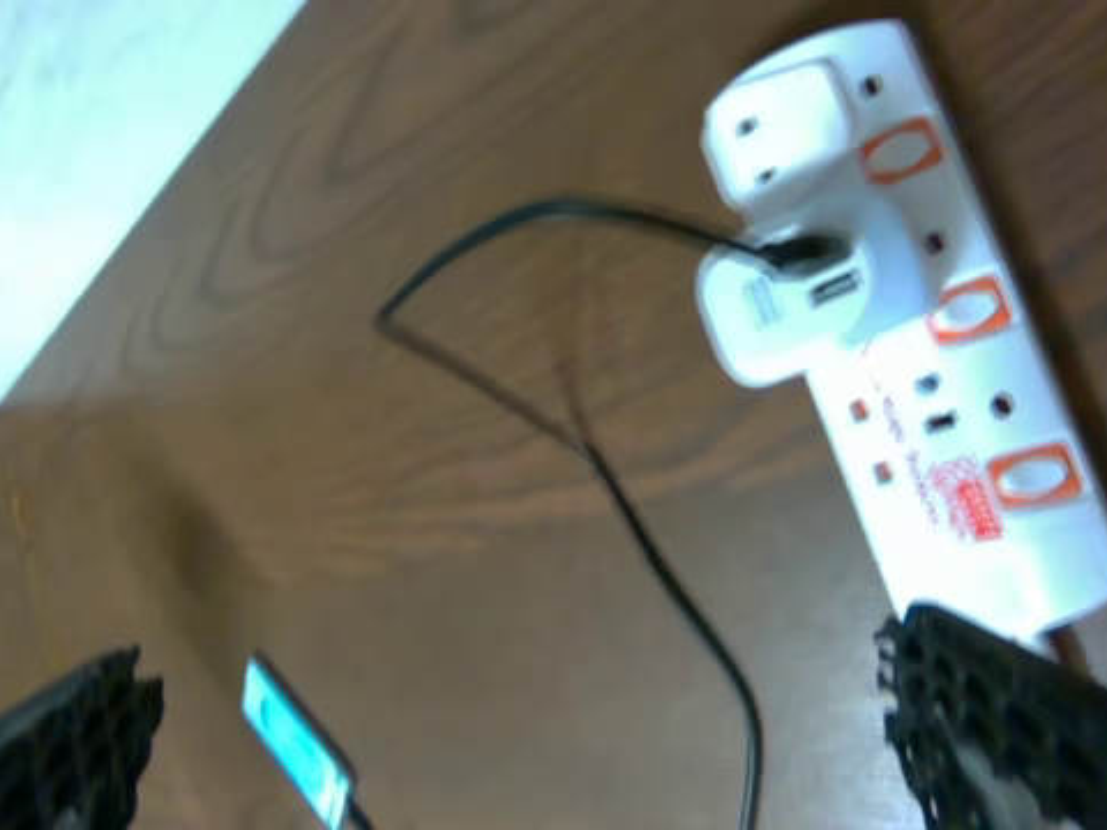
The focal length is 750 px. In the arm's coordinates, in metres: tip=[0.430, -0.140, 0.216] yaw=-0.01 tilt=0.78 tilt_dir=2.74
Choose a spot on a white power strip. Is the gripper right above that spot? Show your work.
White power strip: pixel (965, 462)
Where the gripper would land: (912, 447)
Error right in the picture ≈ 0.016 m
Error up in the picture ≈ -0.003 m
Picture right, in the arm's axes = (cos(yaw), sin(yaw)) = (cos(-0.01), sin(-0.01)) = (1.000, -0.010)
Picture up, in the arm's axes = (-sin(yaw), cos(yaw)) = (0.010, 1.000)
Move = error right * picture right + error up * picture up = 0.016 * (1.000, -0.010) + (-0.003) * (0.010, 1.000) = (0.016, -0.003) m
Target = tip + move = (0.430, -0.140) + (0.016, -0.003) = (0.446, -0.143) m
Length of the move = sqrt(0.016^2 + (-0.003)^2) = 0.016 m
Lined up (within 0.02 m)? 0.016 < 0.02, so yes
